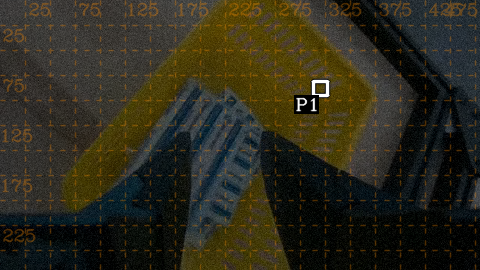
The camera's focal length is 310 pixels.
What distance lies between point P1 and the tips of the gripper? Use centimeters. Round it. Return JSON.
{"result_cm": 13}
